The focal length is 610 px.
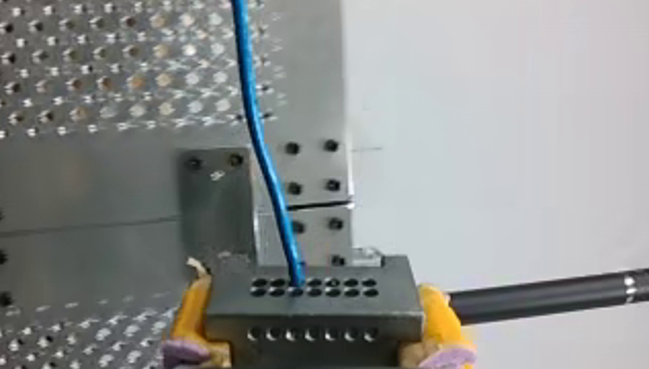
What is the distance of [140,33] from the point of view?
431 mm

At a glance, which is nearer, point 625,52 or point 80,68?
point 80,68

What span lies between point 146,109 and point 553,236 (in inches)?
13.54

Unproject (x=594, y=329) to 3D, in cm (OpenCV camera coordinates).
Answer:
(24.1, 12.9, 55.5)

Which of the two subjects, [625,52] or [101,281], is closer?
[101,281]

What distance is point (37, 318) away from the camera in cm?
43.5

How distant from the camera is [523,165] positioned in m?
0.507

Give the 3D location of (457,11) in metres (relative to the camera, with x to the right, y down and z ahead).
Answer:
(0.101, -0.132, 0.481)

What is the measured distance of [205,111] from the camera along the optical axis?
17.49 inches

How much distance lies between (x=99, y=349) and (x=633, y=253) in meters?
0.445

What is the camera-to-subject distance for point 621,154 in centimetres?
52.1

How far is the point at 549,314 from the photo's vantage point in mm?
541

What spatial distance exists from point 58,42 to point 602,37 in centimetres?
41.3

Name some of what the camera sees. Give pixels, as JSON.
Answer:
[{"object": "cable", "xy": [250, 101]}, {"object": "grey connector block", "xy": [312, 310]}]

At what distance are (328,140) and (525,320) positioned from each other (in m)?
0.244

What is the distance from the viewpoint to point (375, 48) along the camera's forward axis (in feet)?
1.550

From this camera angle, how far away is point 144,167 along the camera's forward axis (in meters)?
0.440

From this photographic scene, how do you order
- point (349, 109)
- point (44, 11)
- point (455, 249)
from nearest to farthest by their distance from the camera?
point (44, 11) → point (349, 109) → point (455, 249)
